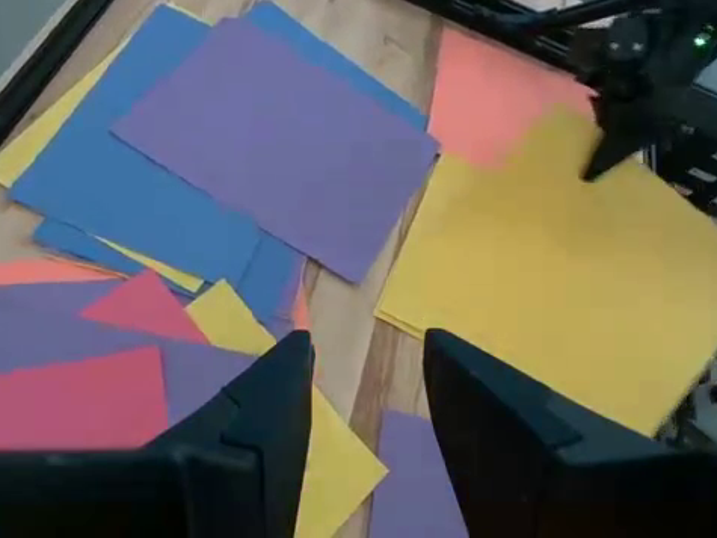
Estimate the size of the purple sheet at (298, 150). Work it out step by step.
Physical size ≈ 30.2 cm
Edge pixels: (174, 73), (400, 214)
Apparent size = √((400 - 174)² + (214 - 73)²) = 266 px
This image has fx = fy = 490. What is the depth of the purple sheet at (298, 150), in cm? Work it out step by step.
Distance from the camera = focal length · physical size / apparent size = 490 · 30.2 / 266 = 55.6 cm
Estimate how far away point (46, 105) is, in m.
0.498
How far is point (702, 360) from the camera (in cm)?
52.6
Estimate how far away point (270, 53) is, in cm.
59.8
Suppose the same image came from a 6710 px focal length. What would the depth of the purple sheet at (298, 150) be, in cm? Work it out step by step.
Distance from the camera = focal length · physical size / apparent size = 6710 · 30.2 / 266 = 761.8 cm
